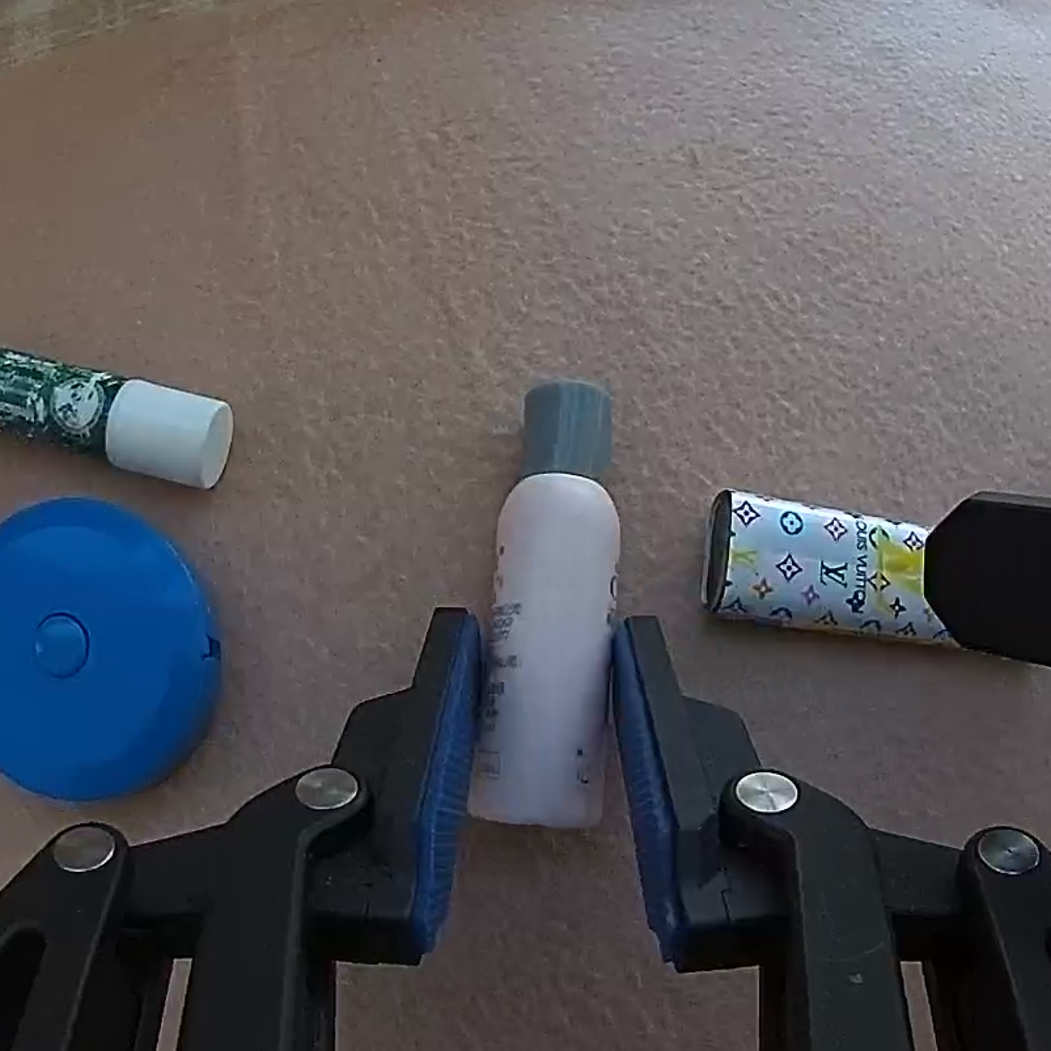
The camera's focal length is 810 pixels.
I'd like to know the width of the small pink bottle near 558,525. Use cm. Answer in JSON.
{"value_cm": 1.8}
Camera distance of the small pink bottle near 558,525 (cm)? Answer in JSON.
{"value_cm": 12.2}
